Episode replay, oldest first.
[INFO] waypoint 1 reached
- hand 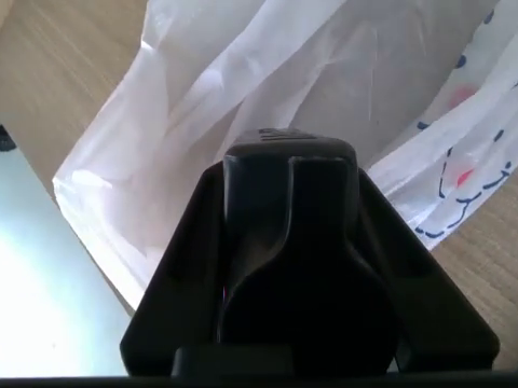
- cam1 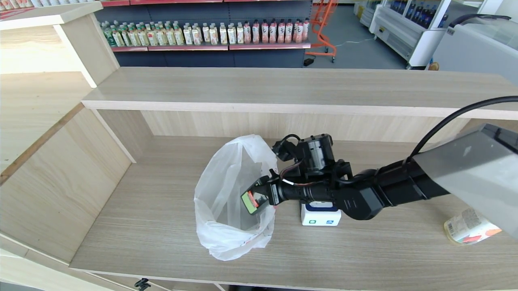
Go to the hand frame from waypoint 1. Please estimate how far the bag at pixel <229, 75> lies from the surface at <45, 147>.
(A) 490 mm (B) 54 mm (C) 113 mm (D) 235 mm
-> D
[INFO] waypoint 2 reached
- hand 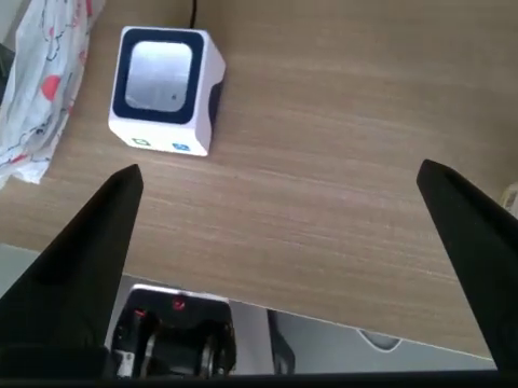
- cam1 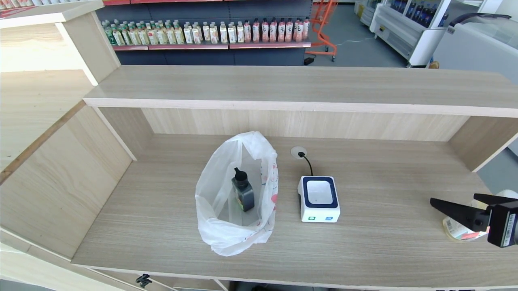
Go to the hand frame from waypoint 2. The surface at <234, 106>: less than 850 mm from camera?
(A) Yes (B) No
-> A
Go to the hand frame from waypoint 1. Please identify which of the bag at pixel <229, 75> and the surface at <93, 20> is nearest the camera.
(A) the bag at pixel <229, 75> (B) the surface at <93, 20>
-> A
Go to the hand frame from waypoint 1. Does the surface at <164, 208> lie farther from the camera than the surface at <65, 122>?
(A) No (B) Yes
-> A
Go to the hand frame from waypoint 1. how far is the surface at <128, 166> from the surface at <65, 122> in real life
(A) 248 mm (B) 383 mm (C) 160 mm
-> C
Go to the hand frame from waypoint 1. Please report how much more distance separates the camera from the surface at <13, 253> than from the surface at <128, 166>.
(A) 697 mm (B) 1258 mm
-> B
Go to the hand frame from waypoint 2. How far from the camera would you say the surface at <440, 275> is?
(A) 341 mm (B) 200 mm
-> A
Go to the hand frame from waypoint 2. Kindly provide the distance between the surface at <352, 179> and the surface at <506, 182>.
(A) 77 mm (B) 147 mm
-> B
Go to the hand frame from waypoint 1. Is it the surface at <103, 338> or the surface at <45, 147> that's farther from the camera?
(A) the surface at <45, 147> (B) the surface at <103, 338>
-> B
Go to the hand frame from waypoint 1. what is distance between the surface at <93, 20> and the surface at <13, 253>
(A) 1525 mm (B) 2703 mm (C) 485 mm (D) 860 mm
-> A
